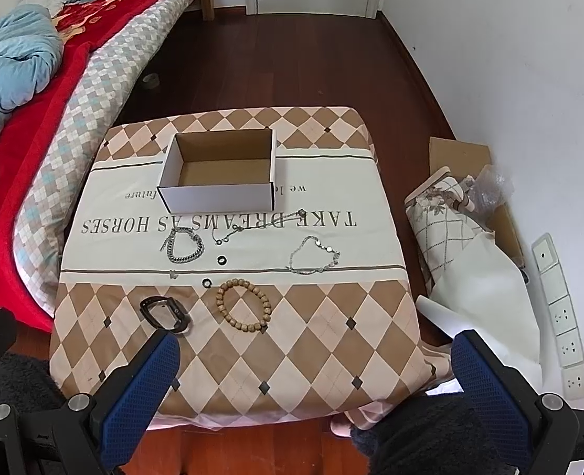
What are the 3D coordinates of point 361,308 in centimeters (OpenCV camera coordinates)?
(9.6, 10.0, 43.9)

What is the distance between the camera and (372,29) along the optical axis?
1.820 m

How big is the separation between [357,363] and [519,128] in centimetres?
83.8

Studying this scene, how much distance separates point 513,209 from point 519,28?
1.886 ft

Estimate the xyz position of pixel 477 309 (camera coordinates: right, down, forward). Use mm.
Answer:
(444, 174, 673)

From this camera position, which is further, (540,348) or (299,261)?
(540,348)

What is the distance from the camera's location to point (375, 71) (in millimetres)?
1527

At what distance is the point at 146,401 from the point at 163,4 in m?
1.474

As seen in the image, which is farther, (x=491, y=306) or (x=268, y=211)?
(x=491, y=306)

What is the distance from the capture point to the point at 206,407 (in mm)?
369

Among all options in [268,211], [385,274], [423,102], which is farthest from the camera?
[423,102]

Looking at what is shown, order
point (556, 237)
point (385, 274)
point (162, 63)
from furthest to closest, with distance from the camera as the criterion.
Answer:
1. point (162, 63)
2. point (556, 237)
3. point (385, 274)

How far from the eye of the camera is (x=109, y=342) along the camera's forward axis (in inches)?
15.88

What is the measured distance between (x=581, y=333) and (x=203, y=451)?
983 millimetres

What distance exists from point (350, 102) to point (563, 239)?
107.5 centimetres

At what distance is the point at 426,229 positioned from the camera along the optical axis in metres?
0.802

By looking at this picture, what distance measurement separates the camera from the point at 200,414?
36.8 cm

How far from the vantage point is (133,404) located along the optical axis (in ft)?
0.244

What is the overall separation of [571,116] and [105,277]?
1.043 metres

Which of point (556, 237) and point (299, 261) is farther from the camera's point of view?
point (556, 237)

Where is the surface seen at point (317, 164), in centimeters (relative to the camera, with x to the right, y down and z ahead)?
(4.5, -13.1, 57.0)

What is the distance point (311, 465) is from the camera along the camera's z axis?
0.666m

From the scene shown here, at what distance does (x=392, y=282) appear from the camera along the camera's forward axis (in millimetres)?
458
